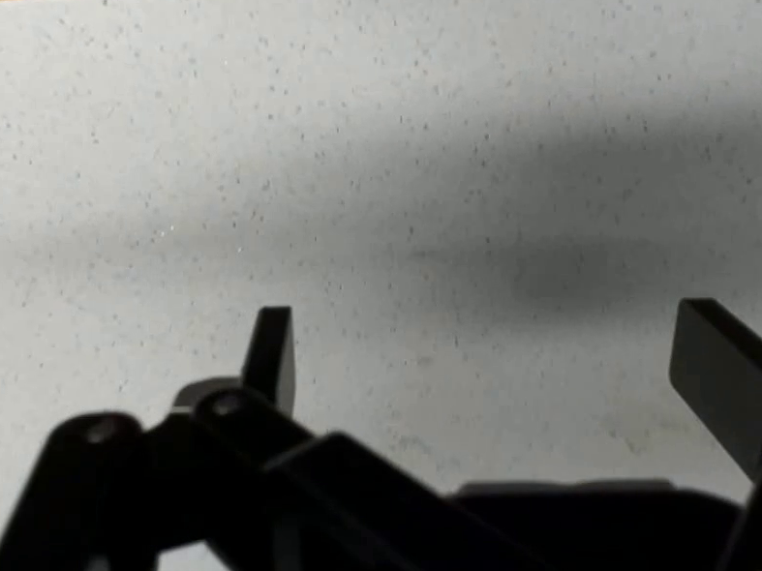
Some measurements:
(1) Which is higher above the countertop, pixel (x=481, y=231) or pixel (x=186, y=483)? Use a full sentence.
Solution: The one that's higher is pixel (x=186, y=483).
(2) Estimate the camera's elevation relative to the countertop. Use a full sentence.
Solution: The lens's height over the countertop is 0.398 meters.
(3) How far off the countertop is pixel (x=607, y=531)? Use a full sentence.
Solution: Pixel (x=607, y=531) is 0.328 meters above the countertop.
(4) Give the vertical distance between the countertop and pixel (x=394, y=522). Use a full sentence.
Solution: Relative to the countertop, the height of pixel (x=394, y=522) is 0.332 meters.
